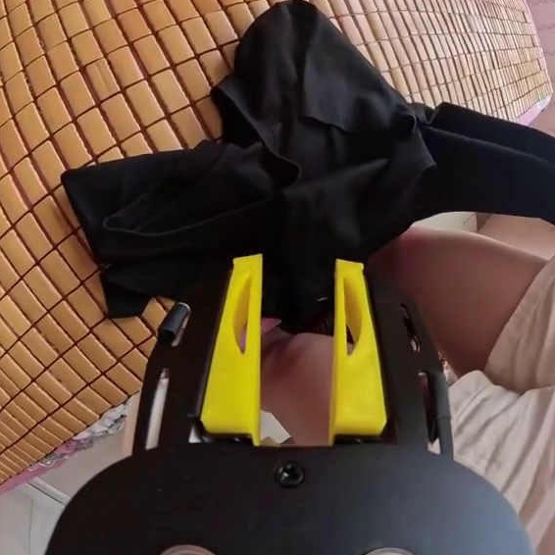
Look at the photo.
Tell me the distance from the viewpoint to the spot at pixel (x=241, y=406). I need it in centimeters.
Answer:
6.7 cm
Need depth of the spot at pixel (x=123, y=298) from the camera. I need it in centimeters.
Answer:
21.6 cm
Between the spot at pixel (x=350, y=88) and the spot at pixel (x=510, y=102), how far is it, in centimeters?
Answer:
46.9 cm
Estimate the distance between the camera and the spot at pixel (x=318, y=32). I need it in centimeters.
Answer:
19.6 cm
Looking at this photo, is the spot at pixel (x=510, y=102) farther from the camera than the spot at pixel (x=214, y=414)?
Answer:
Yes
